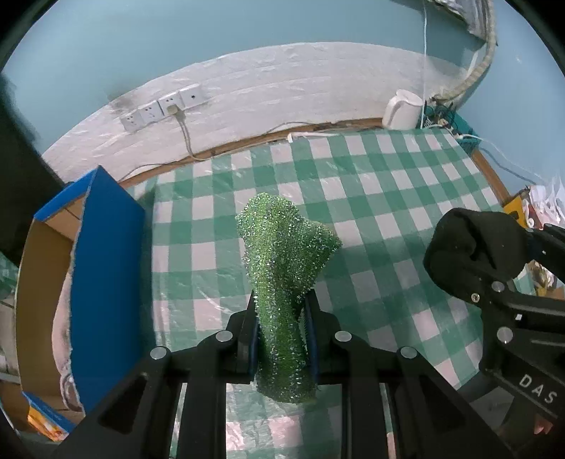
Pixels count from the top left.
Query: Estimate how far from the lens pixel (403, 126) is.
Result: 72.5 cm
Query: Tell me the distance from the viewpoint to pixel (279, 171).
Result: 30.2 cm
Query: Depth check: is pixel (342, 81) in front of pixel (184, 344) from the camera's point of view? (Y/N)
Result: N
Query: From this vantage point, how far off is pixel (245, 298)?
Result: 22.6 cm
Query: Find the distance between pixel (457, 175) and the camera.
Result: 29.1 cm
